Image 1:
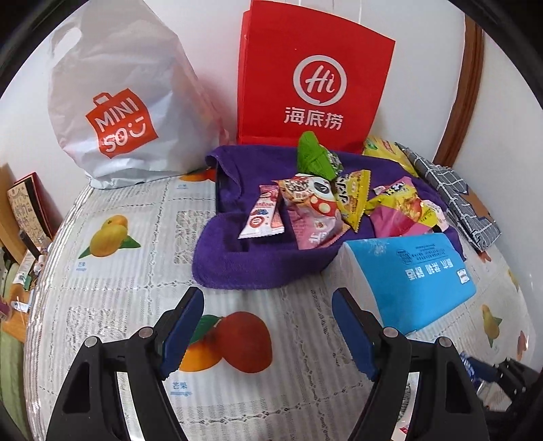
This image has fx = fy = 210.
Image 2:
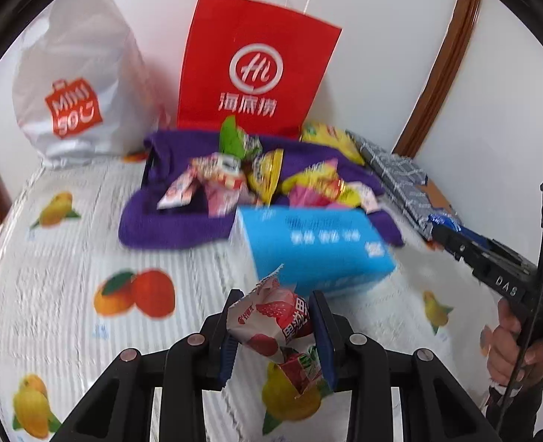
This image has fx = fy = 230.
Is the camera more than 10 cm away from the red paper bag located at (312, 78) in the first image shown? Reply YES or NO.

YES.

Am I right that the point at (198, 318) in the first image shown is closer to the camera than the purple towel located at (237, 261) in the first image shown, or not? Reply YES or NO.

YES.

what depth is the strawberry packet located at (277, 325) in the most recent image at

8.8 cm.

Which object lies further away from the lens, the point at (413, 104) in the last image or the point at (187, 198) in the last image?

The point at (413, 104) in the last image.

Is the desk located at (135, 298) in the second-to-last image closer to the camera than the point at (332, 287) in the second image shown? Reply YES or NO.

YES.

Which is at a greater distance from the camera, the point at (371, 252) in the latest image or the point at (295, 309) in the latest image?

The point at (371, 252) in the latest image.

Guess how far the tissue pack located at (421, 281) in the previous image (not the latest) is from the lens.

12.8 cm.

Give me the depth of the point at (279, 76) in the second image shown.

31.6 cm.

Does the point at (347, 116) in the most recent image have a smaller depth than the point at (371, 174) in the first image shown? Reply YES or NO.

NO.

